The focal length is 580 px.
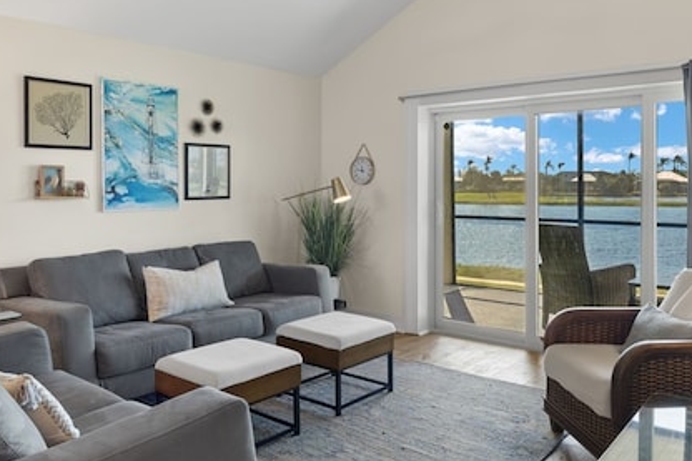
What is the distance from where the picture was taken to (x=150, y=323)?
370 centimetres

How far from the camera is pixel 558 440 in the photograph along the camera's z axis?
3.10 m

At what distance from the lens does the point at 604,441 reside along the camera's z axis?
104 inches

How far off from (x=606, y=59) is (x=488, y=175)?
51.0 inches

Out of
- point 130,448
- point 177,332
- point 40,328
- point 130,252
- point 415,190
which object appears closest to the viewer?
point 130,448

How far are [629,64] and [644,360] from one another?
91.3 inches

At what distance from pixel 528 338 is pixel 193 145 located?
10.1ft

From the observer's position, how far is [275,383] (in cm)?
292

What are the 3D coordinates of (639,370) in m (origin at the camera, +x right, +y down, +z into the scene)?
(1.20, 0.57, 2.47)

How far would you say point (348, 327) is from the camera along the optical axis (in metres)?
3.49

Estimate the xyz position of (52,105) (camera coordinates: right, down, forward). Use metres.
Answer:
(-1.92, -0.82, 3.65)

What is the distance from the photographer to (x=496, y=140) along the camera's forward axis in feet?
15.8

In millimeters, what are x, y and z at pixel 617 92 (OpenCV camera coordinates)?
(1940, -993, 4119)

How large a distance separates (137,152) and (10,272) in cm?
118

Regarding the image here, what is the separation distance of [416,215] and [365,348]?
72.6 inches

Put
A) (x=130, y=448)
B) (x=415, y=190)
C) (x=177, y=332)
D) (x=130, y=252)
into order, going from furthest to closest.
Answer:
(x=415, y=190)
(x=130, y=252)
(x=177, y=332)
(x=130, y=448)

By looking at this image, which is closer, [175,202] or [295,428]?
[295,428]

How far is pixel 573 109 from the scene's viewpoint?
4384 mm

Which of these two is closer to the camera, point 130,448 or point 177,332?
point 130,448

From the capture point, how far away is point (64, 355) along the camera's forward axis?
302 cm

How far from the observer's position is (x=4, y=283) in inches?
135

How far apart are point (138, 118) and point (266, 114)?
131cm

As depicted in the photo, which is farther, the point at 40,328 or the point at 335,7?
the point at 335,7
